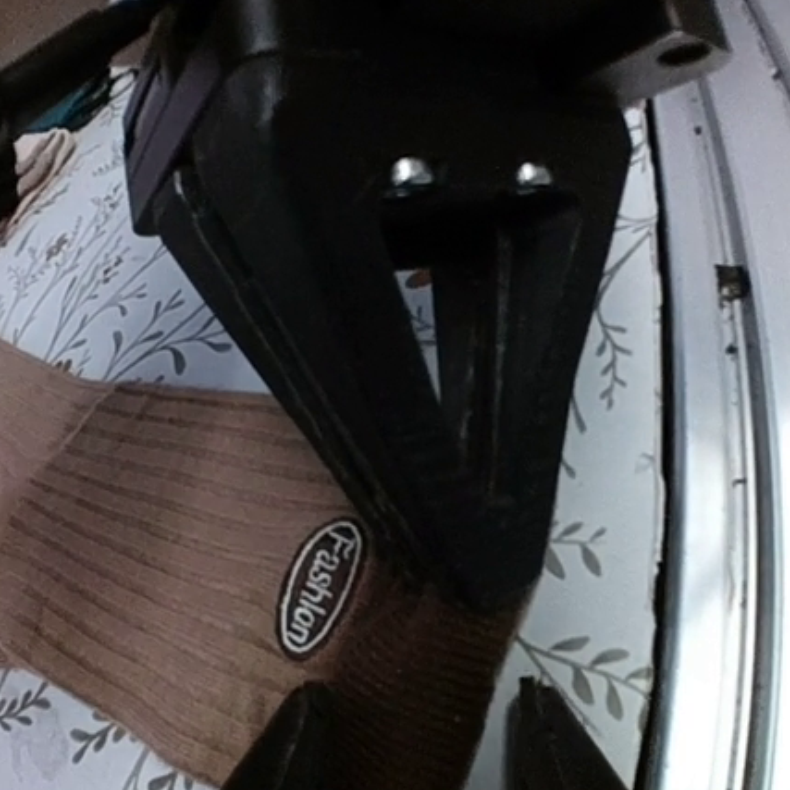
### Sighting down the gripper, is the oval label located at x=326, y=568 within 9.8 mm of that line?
No

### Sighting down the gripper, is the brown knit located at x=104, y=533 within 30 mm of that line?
No

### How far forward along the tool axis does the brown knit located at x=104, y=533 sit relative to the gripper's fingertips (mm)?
49 mm ahead.

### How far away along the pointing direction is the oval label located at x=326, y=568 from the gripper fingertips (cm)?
Close to 2.9 cm.

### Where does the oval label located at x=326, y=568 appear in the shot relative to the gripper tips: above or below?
In the shot, the oval label located at x=326, y=568 is above the gripper tips.

